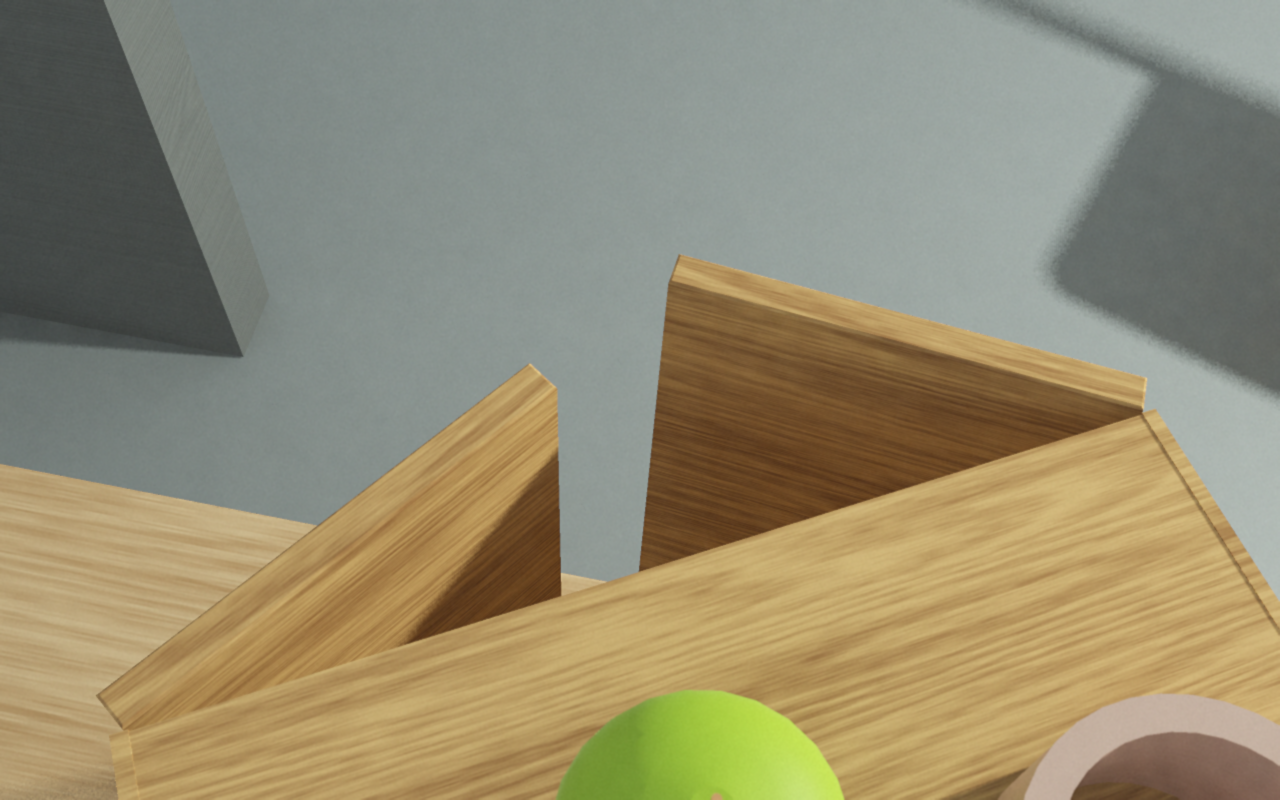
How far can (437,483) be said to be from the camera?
0.424 metres

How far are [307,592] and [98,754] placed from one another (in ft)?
1.679

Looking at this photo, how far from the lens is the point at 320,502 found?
5.541 ft

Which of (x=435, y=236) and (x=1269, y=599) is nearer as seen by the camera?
(x=1269, y=599)

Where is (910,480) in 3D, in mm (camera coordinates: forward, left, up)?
(530, -109, -33)

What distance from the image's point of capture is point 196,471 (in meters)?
1.704

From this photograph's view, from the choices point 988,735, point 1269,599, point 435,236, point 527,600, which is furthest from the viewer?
point 435,236

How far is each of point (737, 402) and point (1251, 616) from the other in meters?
0.199

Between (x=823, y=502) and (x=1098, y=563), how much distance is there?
0.163m

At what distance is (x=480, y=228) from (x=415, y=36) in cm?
41.3

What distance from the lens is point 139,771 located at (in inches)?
14.59

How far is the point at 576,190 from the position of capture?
6.487 ft

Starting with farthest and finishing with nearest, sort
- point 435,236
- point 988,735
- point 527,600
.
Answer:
point 435,236, point 527,600, point 988,735

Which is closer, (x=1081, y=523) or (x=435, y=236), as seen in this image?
(x=1081, y=523)

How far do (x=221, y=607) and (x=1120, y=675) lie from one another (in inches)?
10.74

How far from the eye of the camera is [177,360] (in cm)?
179.1

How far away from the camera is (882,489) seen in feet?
1.781

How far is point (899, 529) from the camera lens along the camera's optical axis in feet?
1.379

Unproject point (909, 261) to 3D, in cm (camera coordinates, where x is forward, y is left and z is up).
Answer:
(193.4, -39.7, 20.4)

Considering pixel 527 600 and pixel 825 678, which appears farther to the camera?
pixel 527 600

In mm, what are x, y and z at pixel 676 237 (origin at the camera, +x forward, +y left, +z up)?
(1939, -54, 240)

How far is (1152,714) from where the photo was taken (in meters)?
0.342

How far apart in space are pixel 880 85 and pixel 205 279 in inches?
43.48
